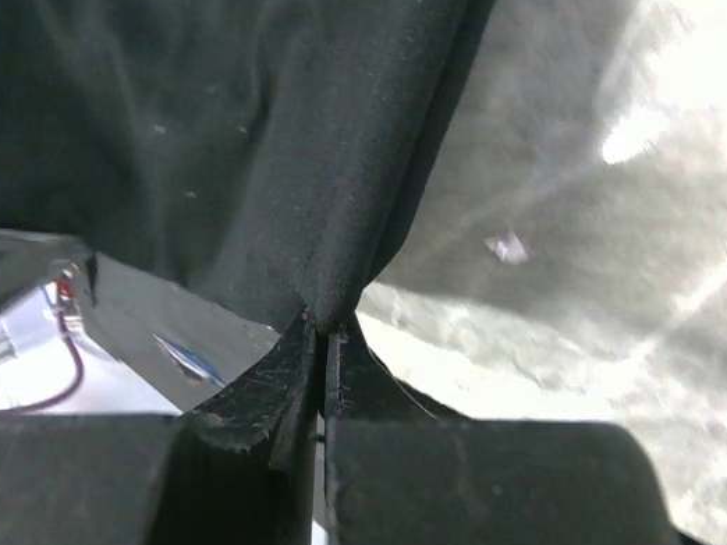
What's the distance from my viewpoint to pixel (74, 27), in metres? The depth is 0.255 metres.
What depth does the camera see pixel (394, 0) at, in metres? Around 0.153 metres.
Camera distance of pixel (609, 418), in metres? Maybe 0.172 metres.
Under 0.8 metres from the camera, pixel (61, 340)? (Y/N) Y
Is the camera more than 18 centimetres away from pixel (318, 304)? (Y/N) N
